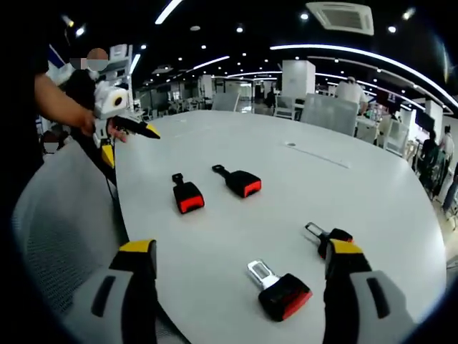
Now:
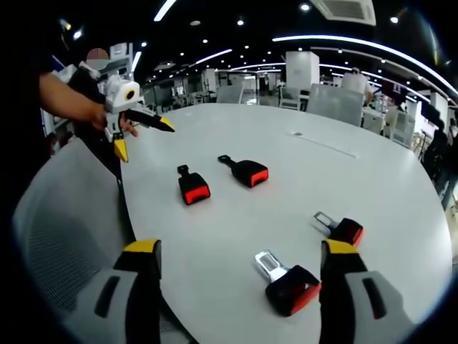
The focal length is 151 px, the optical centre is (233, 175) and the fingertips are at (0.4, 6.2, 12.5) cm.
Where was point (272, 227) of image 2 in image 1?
[264, 237]
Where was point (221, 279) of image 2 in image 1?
[215, 286]
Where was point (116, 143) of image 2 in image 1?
[104, 149]
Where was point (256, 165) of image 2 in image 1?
[249, 176]
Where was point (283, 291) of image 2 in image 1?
[275, 298]
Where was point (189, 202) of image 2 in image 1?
[183, 211]
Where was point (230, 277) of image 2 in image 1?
[224, 285]
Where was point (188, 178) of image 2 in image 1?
[183, 187]
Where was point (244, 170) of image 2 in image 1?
[237, 181]
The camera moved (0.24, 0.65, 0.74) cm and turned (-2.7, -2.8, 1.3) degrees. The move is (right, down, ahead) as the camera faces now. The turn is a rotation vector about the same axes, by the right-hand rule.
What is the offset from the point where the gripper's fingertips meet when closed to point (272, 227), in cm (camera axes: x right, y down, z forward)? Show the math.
Same point in image 1: (264, 237)
Lens distortion: small
Corrected for the turn = (264, 237) rotated by (2.7, 2.8, -1.3) degrees = (272, 229)
Shift in y = 229 − 227 = 2 px, too small to triangulate
Depth by eye ≈ 20.9 cm
Right of the camera ≈ 5.7 cm
Down from the camera ≈ 7.7 cm
Offset = (right, down, depth) − fingertips = (5.7, 7.7, 20.9) − (0.4, 6.2, 12.5) = (5.3, 1.5, 8.4) cm
Between the fingers? no
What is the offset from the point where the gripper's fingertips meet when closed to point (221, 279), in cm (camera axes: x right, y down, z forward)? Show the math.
Same point in image 1: (215, 286)
Lens distortion: too large to triangulate
Depth by eye ≈ 14.7 cm
Right of the camera ≈ -1.5 cm
Down from the camera ≈ 12.2 cm
Offset = (right, down, depth) − fingertips = (-1.5, 12.2, 14.7) − (0.4, 6.2, 12.5) = (-1.9, 6.0, 2.2) cm
Between the fingers? no
